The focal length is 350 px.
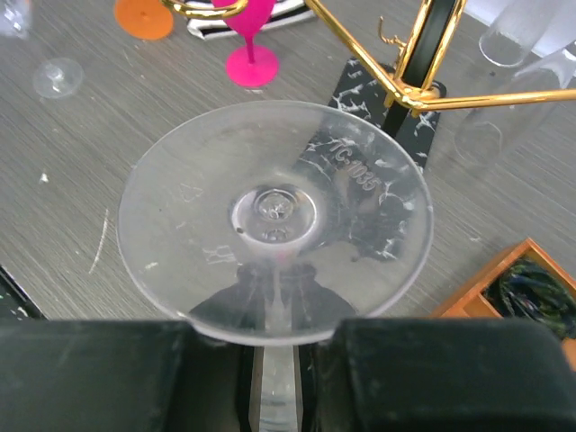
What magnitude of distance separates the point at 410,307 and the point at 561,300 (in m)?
0.139

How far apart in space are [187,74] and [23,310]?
35.6cm

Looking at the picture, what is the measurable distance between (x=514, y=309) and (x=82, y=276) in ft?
1.499

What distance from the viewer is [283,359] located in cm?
35.9

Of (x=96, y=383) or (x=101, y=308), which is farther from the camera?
(x=101, y=308)

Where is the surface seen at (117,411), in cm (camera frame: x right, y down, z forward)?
(-1.4, 1.6, 2.9)

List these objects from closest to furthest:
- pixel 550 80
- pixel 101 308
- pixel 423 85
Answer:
pixel 423 85
pixel 550 80
pixel 101 308

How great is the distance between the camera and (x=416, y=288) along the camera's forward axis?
15.68 inches

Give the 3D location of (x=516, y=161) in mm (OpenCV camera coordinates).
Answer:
(302, -76, 454)

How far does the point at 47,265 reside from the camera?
0.401m

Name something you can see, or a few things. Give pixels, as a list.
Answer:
- clear wine glass (274, 216)

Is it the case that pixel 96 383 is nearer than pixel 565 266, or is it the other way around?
pixel 96 383

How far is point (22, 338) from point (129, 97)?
515 mm

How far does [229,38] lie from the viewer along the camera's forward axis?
0.516m

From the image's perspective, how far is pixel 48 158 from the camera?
0.447 metres

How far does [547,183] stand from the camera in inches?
17.51

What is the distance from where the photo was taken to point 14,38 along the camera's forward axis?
0.511 metres

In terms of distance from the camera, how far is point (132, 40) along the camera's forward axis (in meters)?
0.513
